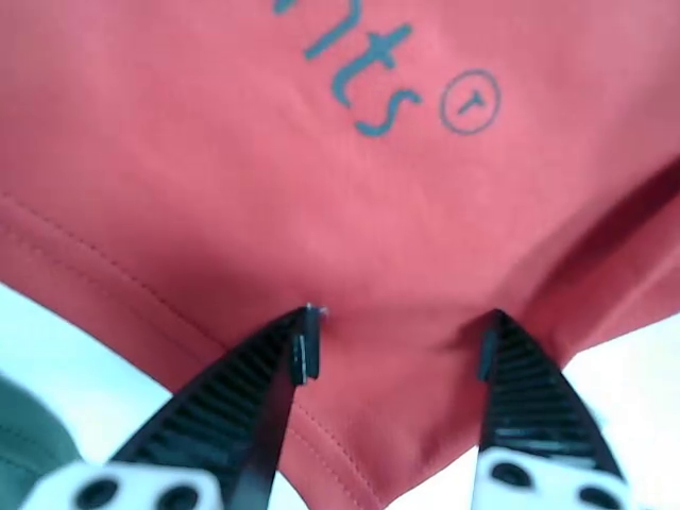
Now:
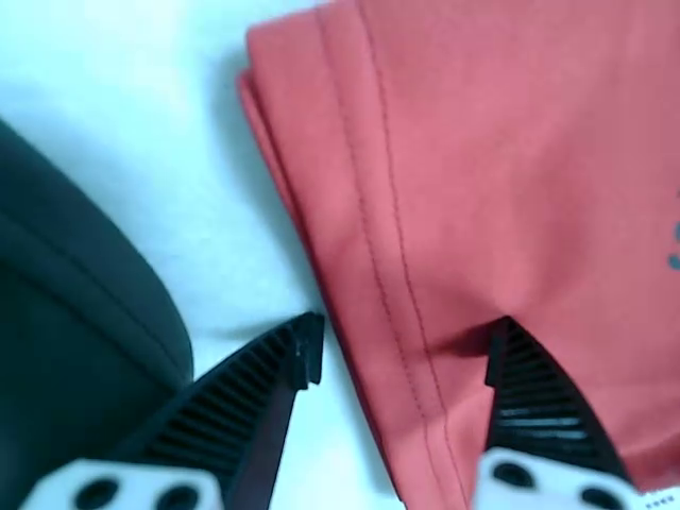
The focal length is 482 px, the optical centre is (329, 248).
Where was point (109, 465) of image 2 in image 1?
on the gripper
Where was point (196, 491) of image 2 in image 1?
on the gripper
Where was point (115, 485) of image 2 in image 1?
on the gripper
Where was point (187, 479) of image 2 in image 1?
on the gripper
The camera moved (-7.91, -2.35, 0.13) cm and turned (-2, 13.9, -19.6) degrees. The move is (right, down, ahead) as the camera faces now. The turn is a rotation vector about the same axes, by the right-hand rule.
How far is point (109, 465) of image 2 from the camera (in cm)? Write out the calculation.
In image 1: it moves with the camera, so can't triangulate
Estimated depth ≈ 7.6 cm
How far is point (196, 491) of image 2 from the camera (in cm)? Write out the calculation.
In image 1: it moves with the camera, so can't triangulate
Estimated depth ≈ 7.2 cm
